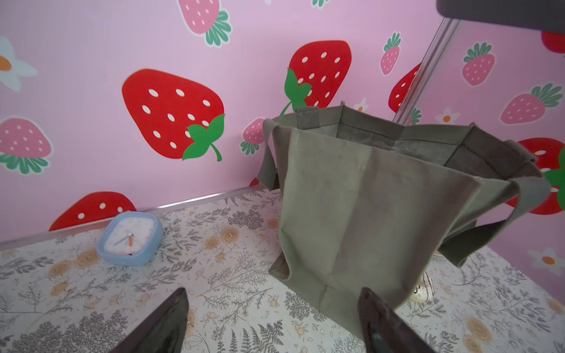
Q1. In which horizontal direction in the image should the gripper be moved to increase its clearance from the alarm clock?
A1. right

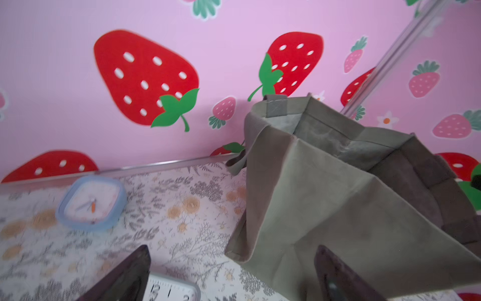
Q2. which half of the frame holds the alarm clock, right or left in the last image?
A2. left

